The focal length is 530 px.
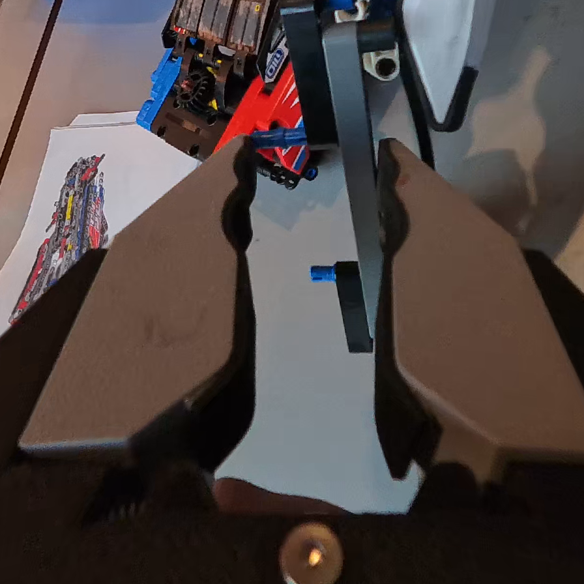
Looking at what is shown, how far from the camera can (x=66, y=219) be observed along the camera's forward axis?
14.80 inches

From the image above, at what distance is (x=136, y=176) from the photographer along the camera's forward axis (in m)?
0.335

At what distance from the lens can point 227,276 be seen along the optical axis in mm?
90

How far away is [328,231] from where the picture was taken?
23.5cm

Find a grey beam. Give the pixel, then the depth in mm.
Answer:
(345, 142), 127 mm

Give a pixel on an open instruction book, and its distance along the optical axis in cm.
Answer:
(77,210), 37.0 cm

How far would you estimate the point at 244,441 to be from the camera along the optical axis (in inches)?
9.51

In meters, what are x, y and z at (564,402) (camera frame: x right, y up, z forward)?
(0.035, -0.013, 0.070)

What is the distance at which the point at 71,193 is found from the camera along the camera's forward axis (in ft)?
1.255

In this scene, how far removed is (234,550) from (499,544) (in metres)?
0.026

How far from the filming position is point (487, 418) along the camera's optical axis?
6.9cm

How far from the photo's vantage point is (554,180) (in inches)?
6.96

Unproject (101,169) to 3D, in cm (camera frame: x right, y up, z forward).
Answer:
(-13.4, 9.1, 36.5)
